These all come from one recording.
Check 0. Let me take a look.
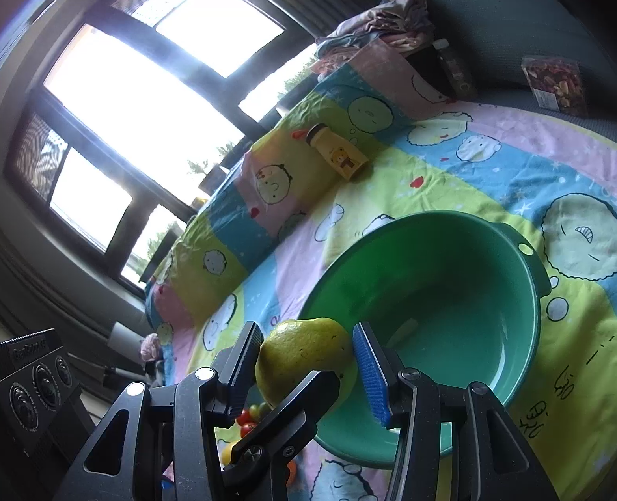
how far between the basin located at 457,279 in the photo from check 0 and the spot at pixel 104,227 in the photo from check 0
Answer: about 1642 mm
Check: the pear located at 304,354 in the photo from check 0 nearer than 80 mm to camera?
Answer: no
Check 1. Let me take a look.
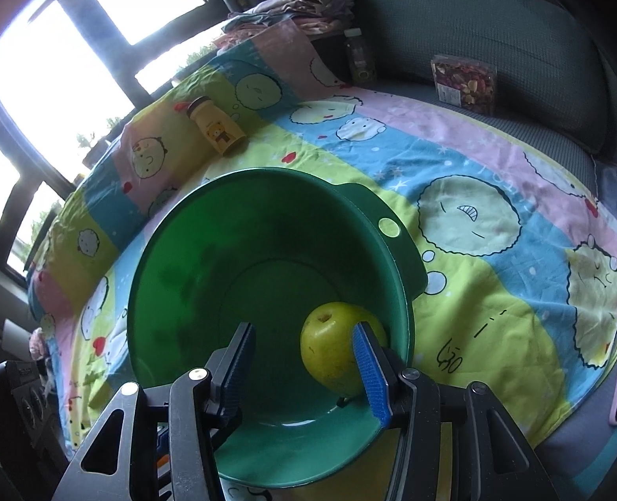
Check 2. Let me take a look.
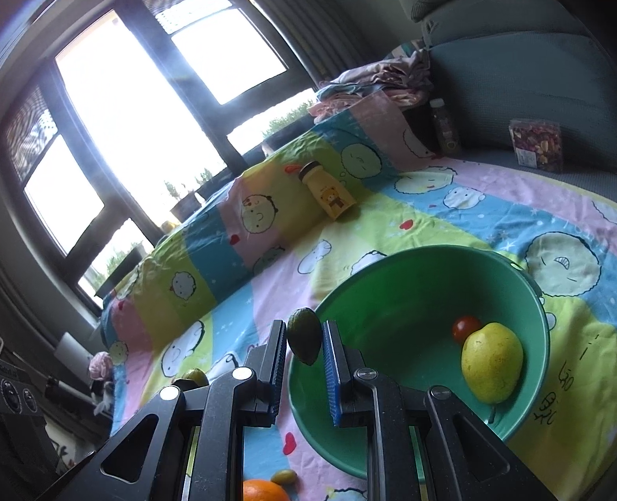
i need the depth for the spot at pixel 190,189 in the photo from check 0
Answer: about 1253 mm
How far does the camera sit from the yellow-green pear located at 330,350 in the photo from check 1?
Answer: about 128 mm
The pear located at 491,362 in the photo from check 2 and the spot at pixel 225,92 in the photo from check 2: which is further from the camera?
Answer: the spot at pixel 225,92 in the photo from check 2
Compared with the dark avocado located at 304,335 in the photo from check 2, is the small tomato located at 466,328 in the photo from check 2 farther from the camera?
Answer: yes
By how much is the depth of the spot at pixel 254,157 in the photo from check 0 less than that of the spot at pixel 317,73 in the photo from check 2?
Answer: 403 mm
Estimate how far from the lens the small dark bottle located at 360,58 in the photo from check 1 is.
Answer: about 430 mm
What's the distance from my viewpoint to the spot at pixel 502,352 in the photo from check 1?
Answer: about 124 mm
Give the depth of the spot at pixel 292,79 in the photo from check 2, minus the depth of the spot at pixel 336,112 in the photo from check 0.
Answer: 600 mm
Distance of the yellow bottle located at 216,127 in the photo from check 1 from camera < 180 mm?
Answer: no
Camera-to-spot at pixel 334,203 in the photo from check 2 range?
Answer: about 505 mm
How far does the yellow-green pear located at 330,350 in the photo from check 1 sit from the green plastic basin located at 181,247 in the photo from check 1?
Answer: about 144 mm
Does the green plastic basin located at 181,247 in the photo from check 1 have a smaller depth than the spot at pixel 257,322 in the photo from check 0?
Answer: yes
